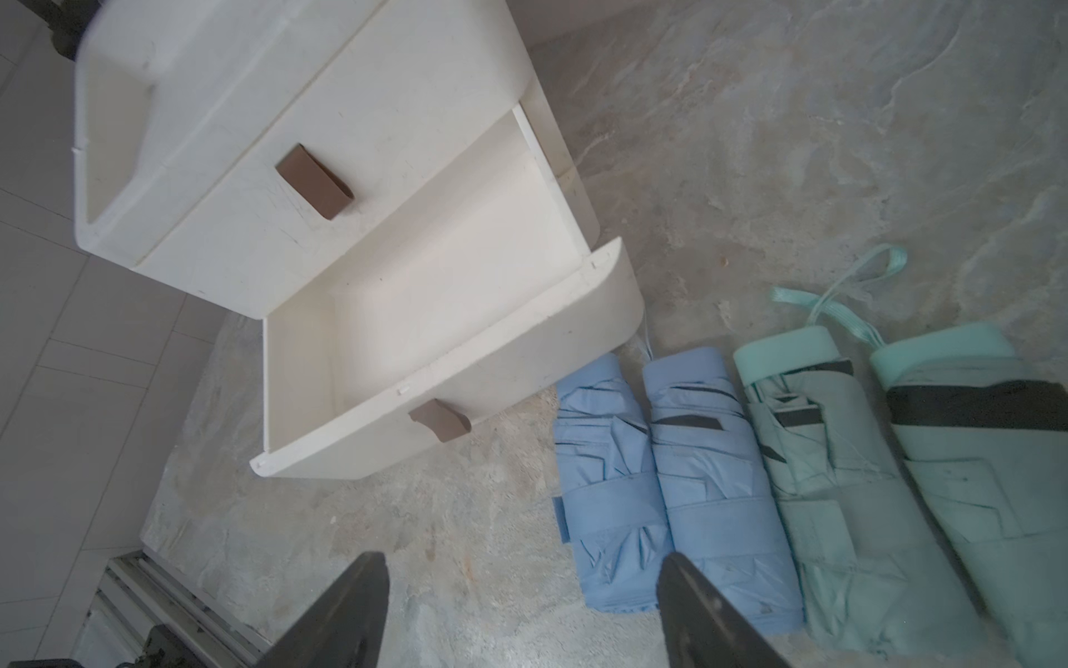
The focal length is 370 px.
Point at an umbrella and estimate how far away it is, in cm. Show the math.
Pixel: (725, 520)
Edges: (667, 512), (768, 482)
Apparent span = √((768 − 667)² + (512 − 482)²) = 105 px
Actual span ≈ 5.9 cm
Distance = focal length × actual span ÷ apparent span = 370 × 5.9 ÷ 105 = 20.8 cm
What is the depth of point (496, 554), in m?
0.316
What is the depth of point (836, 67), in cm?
30.0
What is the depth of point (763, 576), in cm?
20.2
